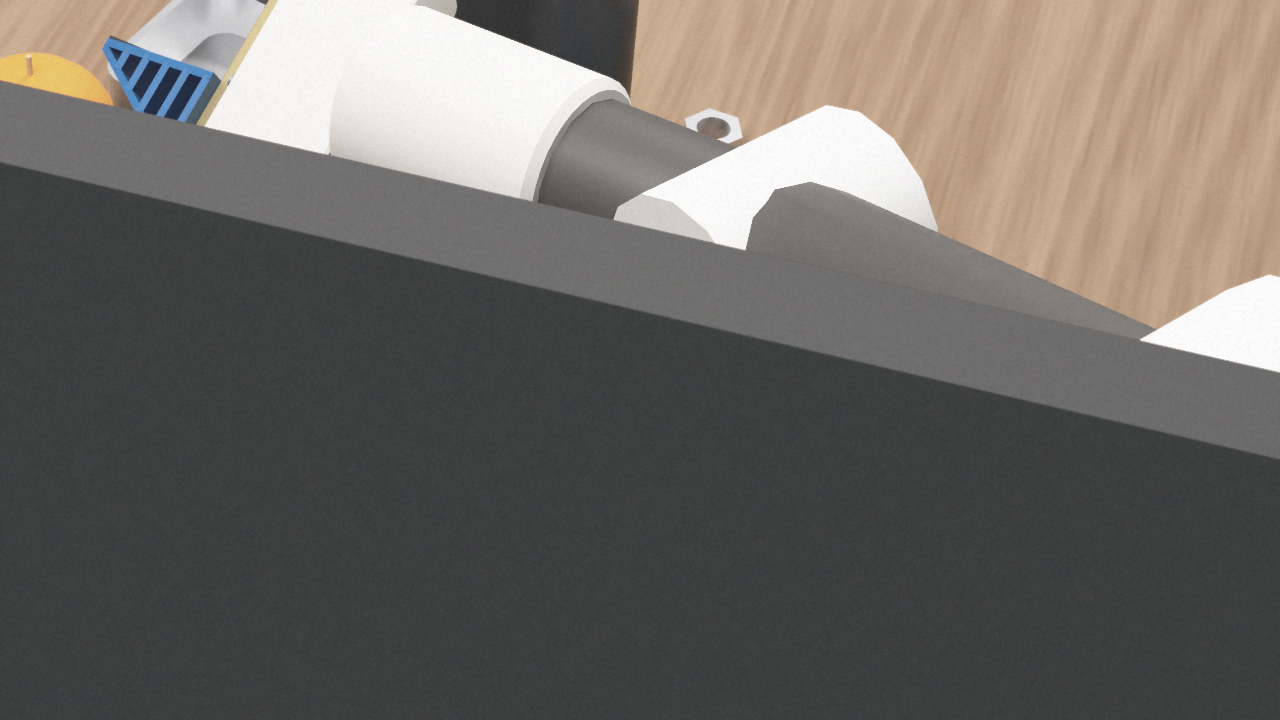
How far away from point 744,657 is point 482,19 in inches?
23.60

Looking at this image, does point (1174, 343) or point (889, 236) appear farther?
point (889, 236)

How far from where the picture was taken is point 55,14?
1.466 m

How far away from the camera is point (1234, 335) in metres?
0.667

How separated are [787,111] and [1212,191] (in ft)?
0.682

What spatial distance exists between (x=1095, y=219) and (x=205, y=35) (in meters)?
0.439

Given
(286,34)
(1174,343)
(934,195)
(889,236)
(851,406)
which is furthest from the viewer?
(934,195)

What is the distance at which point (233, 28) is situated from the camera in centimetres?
145.8

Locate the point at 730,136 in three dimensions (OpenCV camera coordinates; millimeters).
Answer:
(43, -106, 1414)

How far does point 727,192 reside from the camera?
0.882 m

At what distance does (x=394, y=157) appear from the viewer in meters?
0.941

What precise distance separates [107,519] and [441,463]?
72 millimetres

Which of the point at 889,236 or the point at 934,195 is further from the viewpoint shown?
the point at 934,195

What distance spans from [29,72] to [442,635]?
831 mm

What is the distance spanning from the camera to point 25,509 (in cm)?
54.7

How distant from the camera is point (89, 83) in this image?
1331 millimetres

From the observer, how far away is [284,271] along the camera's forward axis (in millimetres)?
490

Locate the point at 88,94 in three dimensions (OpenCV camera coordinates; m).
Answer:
(-0.245, -0.118, 1.326)

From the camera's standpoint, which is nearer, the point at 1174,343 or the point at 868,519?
the point at 868,519

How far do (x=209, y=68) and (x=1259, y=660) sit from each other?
1.015 m

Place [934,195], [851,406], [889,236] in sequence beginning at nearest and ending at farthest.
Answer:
[851,406], [889,236], [934,195]

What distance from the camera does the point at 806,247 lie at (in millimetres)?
839

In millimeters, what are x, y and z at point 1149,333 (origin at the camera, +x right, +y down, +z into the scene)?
(120, -6, 704)
